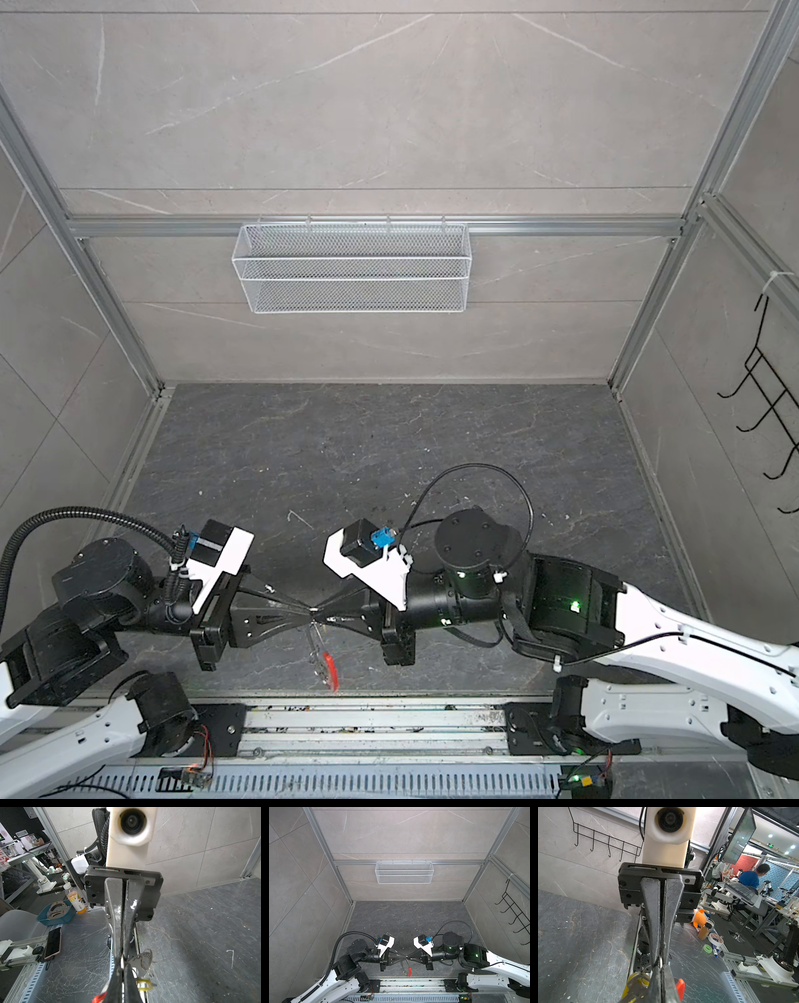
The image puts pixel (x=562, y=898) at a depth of 655 millimetres.
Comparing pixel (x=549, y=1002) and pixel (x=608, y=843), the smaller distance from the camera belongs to pixel (x=549, y=1002).
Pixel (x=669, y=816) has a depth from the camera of 90 millimetres.
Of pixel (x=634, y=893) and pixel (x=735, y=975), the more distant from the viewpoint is pixel (x=735, y=975).
